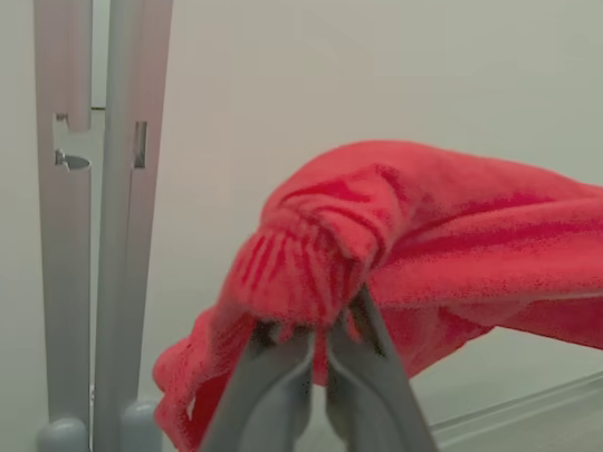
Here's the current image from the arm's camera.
- distance camera to the metal post at x=126, y=219: 15.5 inches
- distance camera to the surface at x=447, y=79: 18.5 inches
- distance camera to the surface at x=45, y=117: 13.2 inches
- distance camera to the surface at x=102, y=282: 16.1 inches
- distance camera to the surface at x=254, y=131: 16.0 inches
- distance camera to the surface at x=208, y=48: 14.3 inches
- the metal post at x=126, y=219 to the surface at x=45, y=117 dist: 3.5 inches
- the surface at x=102, y=282 to the surface at x=254, y=131 dist: 6.3 inches
